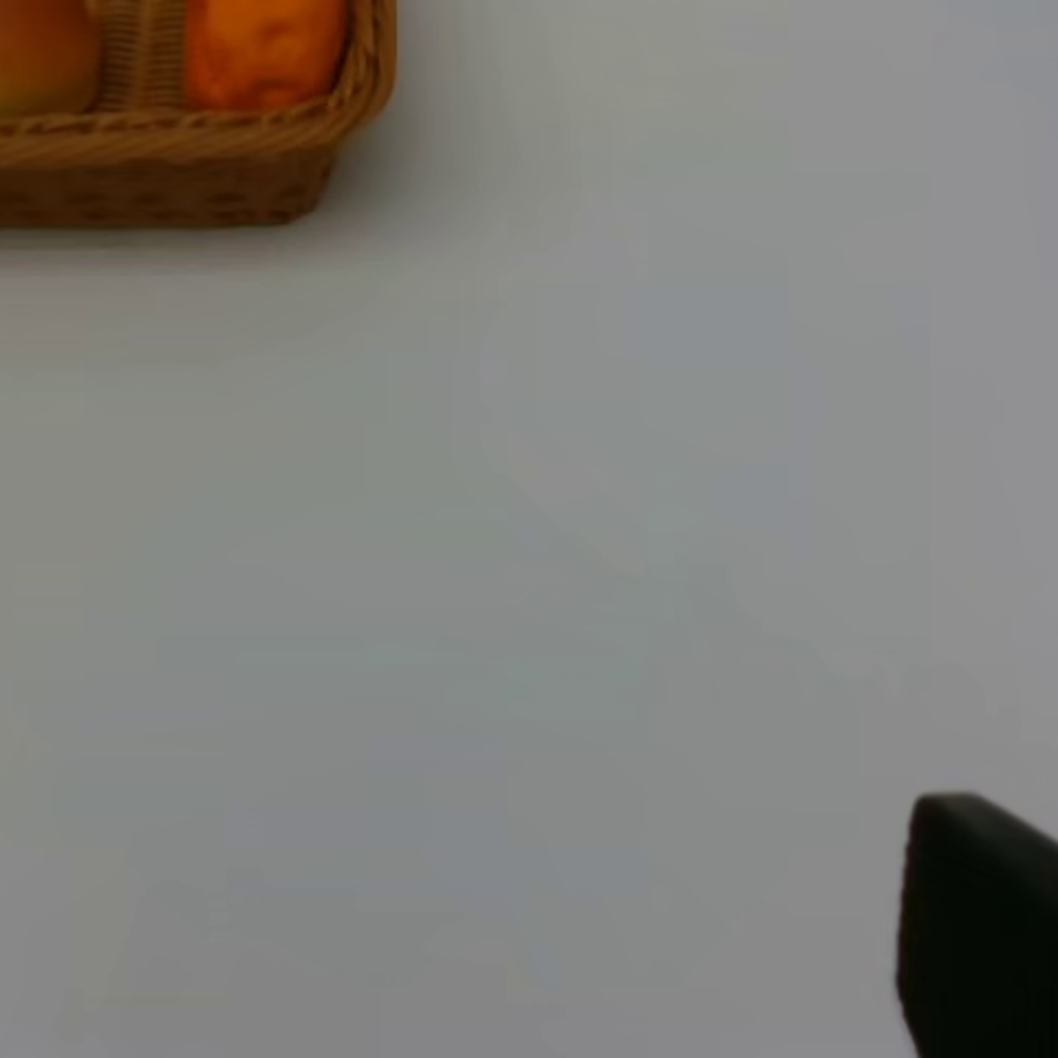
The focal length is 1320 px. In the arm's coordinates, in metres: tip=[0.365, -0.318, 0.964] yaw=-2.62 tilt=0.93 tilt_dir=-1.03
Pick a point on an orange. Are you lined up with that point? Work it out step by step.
Orange: pixel (261, 47)
Where the gripper would land if lowered straight down: below the picture
Offset right in the picture ~ -0.042 m
Offset up in the picture ~ 0.331 m
Picture right, in the arm's axes = (cos(yaw), sin(yaw)) = (cos(-2.62), sin(-2.62)) = (-0.867, -0.498)
Picture up, in the arm's axes = (-sin(yaw), cos(yaw)) = (0.498, -0.867)
Move = offset right * picture right + offset up * picture up = -0.042 * (-0.867, -0.498) + 0.331 * (0.498, -0.867) = (0.201, -0.266) m
Target = tip + move = (0.365, -0.318) + (0.201, -0.266) = (0.566, -0.584) m
Distance to move = sqrt(0.201**2 + (-0.266)**2) = 0.333 m
Lined up (within 0.02 m)? 0.333 >= 0.02, so no
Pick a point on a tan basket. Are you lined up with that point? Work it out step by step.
Tan basket: pixel (12, 188)
Where the gripper would land if lowered straight down: below the picture
Offset right in the picture ~ -0.129 m
Offset up in the picture ~ 0.303 m
Picture right, in the arm's axes = (cos(yaw), sin(yaw)) = (cos(-2.62), sin(-2.62)) = (-0.867, -0.498)
Picture up, in the arm's axes = (-sin(yaw), cos(yaw)) = (0.498, -0.867)
Move = offset right * picture right + offset up * picture up = -0.129 * (-0.867, -0.498) + 0.303 * (0.498, -0.867) = (0.263, -0.198) m
Target = tip + move = (0.365, -0.318) + (0.263, -0.198) = (0.628, -0.516) m
Distance to move = sqrt(0.263**2 + (-0.198)**2) = 0.329 m
Lined up (within 0.02 m)? 0.329 >= 0.02, so no
